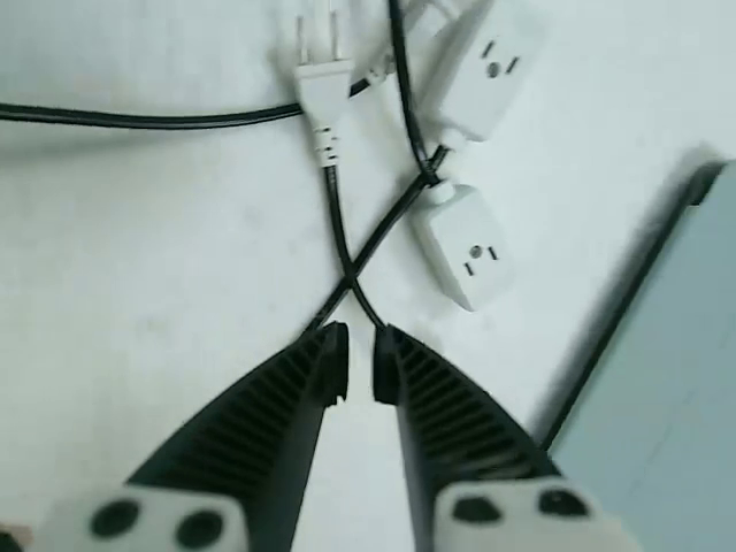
[INFO] closer one (the spot at pixel (422, 222), the spot at pixel (181, 23)): the spot at pixel (181, 23)
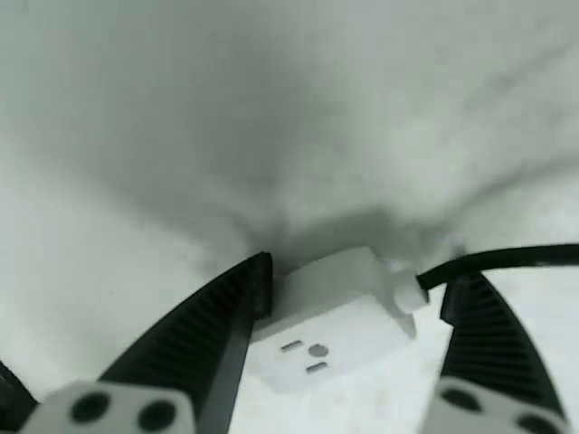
[INFO] closer one (the white outlet socket at (335, 316), the spot at pixel (390, 419)): the white outlet socket at (335, 316)
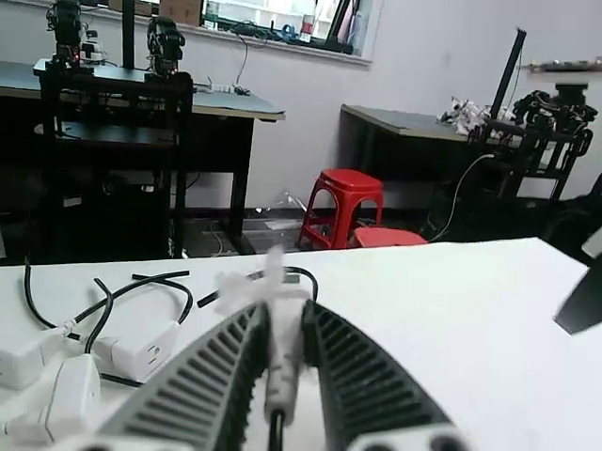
[INFO] closer one (the spot at pixel (208, 415), the spot at pixel (428, 147)): the spot at pixel (208, 415)
